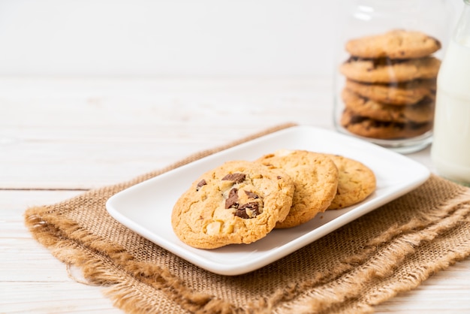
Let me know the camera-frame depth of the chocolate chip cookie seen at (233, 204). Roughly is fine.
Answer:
53 cm
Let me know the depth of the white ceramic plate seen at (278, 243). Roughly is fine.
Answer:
53 cm
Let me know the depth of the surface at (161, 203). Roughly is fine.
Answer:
58 cm
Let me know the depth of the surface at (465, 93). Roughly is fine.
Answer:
61 cm
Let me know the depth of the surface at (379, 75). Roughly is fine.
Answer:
67 cm
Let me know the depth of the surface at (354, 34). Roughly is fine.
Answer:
72 cm
